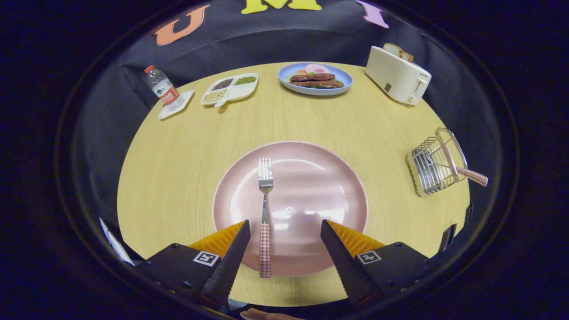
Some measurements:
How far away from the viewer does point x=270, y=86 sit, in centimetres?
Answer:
about 34.4 cm
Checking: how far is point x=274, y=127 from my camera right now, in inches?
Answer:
about 10.6 in
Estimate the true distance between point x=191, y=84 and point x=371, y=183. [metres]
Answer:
about 0.764 m
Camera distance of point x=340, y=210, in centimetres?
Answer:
about 18.3 cm
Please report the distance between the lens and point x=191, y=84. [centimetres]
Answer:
about 43.3 cm
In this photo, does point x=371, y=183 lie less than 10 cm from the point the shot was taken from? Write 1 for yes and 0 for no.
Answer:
0
